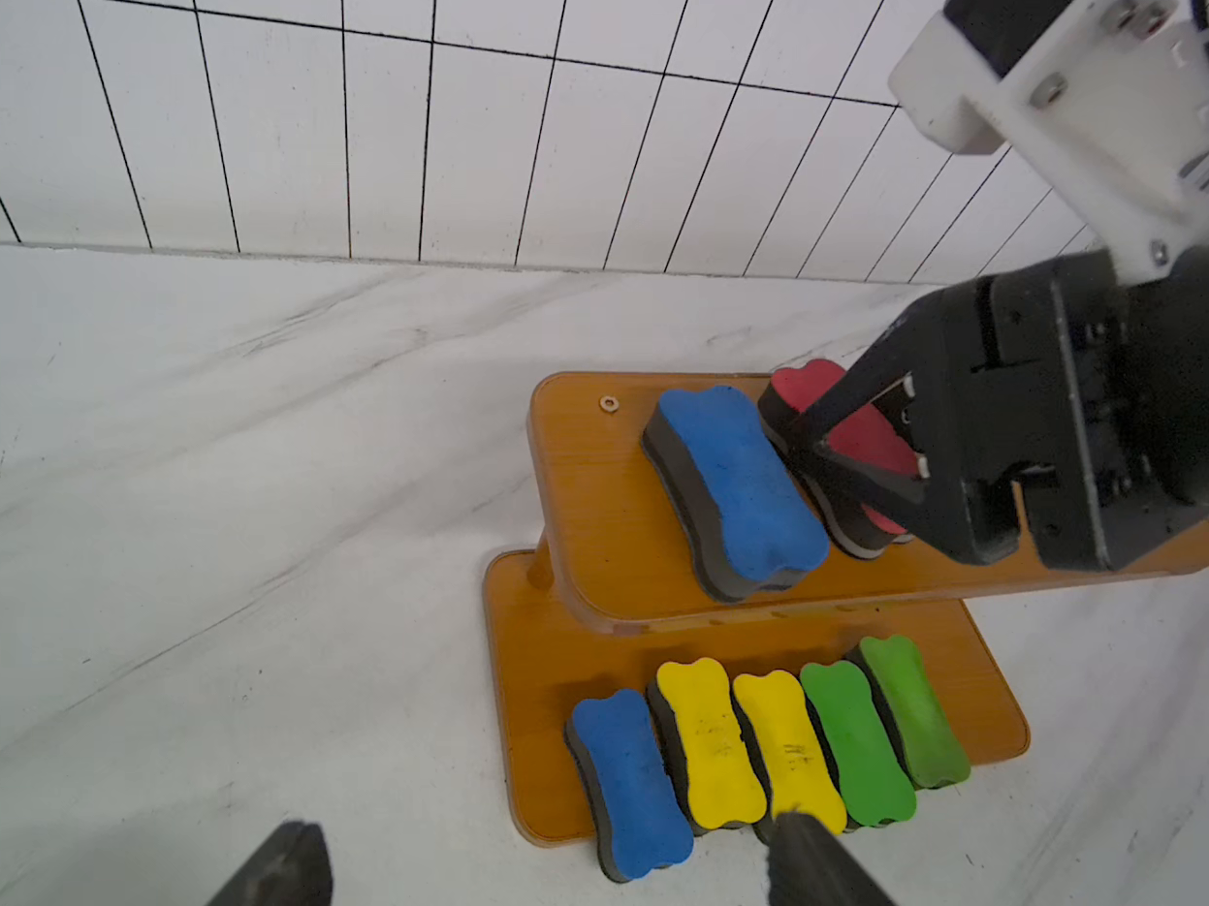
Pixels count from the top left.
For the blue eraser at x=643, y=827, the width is 1.4 inches.
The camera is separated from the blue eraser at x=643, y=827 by 10.7 inches.
